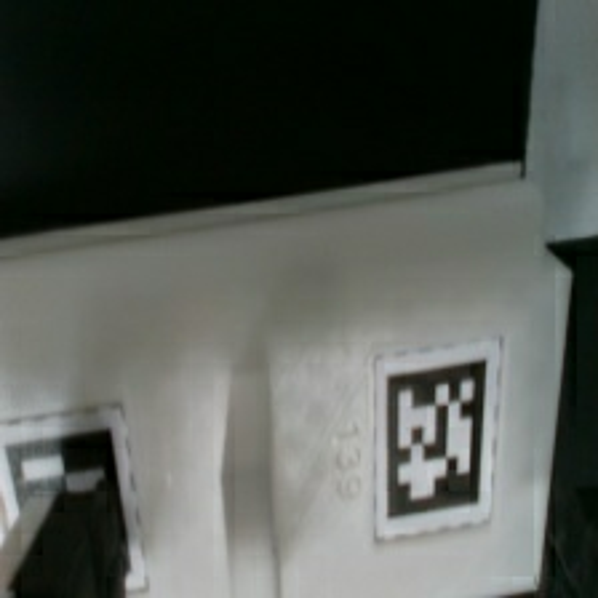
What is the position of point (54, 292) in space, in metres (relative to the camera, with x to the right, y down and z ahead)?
(-0.045, 0.000, 0.076)

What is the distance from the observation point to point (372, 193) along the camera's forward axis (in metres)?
0.083

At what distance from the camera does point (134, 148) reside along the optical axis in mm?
82

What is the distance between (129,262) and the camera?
7.6cm

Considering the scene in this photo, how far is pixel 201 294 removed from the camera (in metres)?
0.078

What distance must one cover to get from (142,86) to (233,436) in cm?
4.1

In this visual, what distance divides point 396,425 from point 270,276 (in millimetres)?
31

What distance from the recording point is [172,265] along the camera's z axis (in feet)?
0.252

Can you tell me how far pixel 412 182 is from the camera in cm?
8.6

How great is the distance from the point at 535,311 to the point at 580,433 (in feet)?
0.121

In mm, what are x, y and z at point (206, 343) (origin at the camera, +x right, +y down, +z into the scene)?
(-18, 5, 79)

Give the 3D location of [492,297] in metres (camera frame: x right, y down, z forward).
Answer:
(0.037, 0.000, 0.083)

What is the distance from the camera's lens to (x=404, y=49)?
0.082m

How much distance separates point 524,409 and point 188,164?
0.075 meters

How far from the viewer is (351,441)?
0.086 meters

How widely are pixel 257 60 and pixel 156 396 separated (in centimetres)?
4.1

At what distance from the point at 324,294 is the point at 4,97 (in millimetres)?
63

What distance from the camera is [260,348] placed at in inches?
3.17
